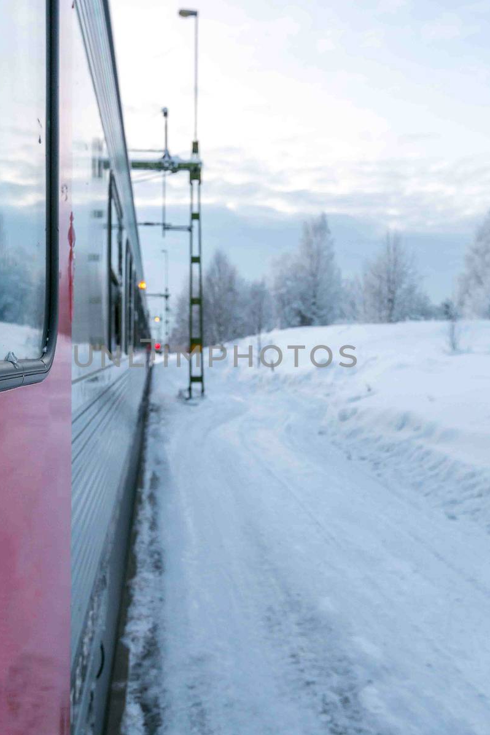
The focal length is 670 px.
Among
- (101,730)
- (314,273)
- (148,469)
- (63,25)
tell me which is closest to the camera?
(63,25)

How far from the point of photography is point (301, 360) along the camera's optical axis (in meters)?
21.7

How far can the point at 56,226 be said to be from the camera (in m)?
1.55

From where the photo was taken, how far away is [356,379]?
51.6 feet

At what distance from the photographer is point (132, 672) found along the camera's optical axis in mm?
3496

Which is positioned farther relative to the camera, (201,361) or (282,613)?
(201,361)

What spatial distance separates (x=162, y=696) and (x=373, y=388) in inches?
394

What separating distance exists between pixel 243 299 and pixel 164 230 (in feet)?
153

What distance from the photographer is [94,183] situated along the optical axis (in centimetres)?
315

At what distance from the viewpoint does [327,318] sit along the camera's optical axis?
160 feet

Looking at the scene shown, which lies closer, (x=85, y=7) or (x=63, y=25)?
(x=63, y=25)

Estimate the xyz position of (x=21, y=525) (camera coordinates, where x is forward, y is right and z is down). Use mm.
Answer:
(1219, -410, 290)

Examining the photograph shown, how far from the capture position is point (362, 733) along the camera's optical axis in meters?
3.01

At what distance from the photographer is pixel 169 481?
758 cm

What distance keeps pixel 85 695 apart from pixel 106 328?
85.1 inches

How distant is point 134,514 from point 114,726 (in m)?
3.31

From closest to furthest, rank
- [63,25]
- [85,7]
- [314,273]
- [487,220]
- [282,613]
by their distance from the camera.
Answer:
[63,25], [85,7], [282,613], [487,220], [314,273]

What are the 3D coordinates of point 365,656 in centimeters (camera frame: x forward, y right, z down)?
(361, 63, 152)

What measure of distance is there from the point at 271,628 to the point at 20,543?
3.04 m

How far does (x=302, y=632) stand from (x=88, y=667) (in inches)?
71.7

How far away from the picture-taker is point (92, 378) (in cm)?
300

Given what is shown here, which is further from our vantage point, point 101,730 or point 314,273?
point 314,273

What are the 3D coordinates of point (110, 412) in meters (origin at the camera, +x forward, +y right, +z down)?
(3.89, -0.79, 0.26)
